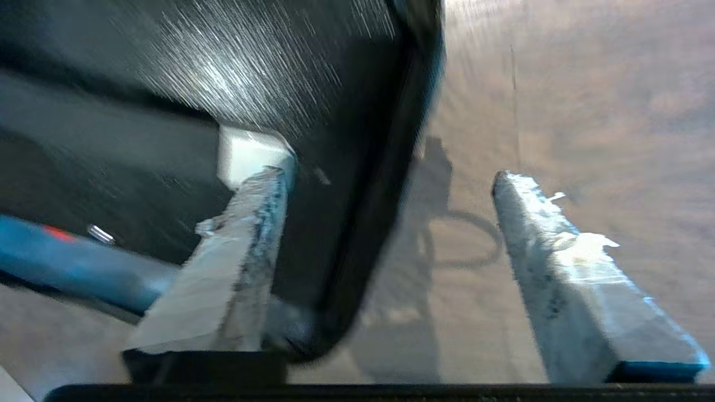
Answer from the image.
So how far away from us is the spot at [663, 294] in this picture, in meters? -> roughly 0.289 m
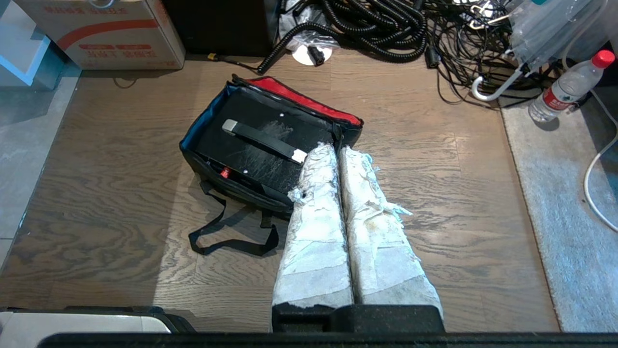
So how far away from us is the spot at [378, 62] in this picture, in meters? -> roughly 0.859 m
